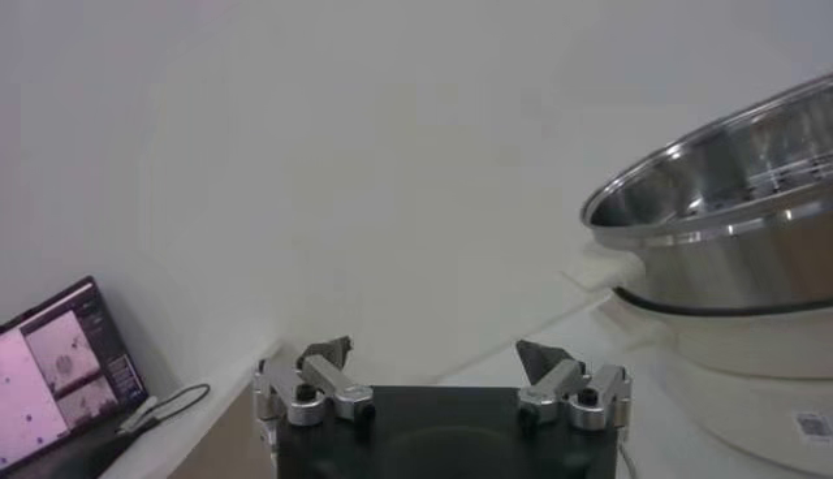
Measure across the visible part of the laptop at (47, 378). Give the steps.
Physical size ≈ 22.9 cm
Edge pixels: (19, 317), (76, 438)
Apparent size = √((76 − 19)² + (438 − 317)²) = 134 px
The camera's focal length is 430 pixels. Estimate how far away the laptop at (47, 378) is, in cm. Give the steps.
Distance from the camera = focal length × physical size / apparent size = 430 × 22.9 / 134 = 73.5 cm
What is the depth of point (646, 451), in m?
0.408
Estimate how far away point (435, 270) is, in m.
0.716
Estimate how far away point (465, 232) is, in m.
0.702
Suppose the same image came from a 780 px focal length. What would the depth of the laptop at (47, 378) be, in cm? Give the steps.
Distance from the camera = focal length × physical size / apparent size = 780 × 22.9 / 134 = 133.3 cm
